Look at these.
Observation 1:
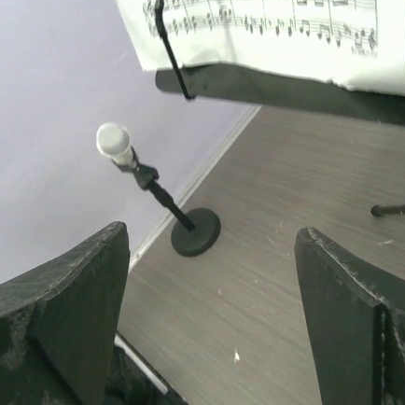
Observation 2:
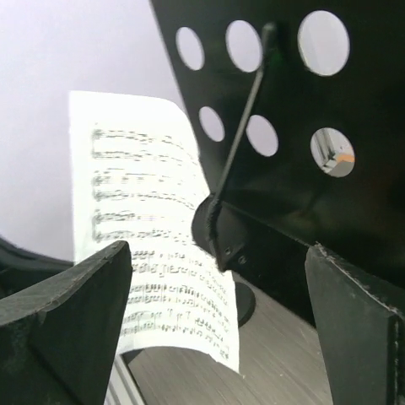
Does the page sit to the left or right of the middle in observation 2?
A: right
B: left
B: left

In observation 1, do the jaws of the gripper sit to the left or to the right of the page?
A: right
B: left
B: left

